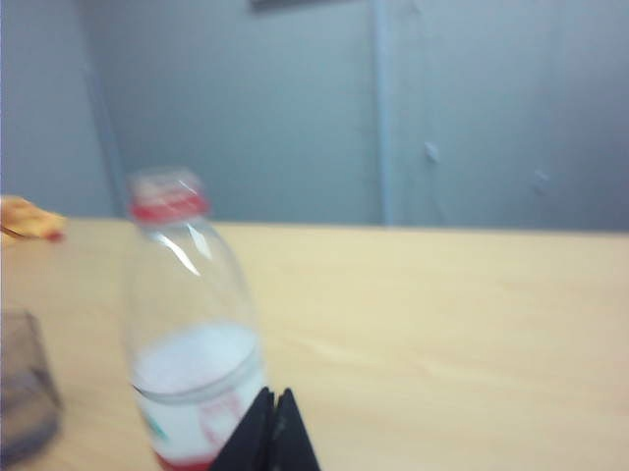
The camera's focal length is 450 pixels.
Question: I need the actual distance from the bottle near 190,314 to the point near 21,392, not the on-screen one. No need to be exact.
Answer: From the bottle near 190,314 to the point near 21,392 it is 0.2 m.

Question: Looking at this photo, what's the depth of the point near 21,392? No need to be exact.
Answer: The point near 21,392 appears at a camera distance of 0.3 m.

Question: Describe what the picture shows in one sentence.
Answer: A blurry view of a light wood-coloured tabletop with a clear, red-capped bottle on it, a dark see-through container and an orange-yellow item at the left, a dark pointed gripper tip at the bottom, and a blue-grey wall behind.

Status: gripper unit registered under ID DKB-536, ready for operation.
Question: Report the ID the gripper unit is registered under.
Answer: DKB-536

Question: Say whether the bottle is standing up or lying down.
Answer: Standing up

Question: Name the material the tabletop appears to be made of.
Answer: Light wood or wood laminate

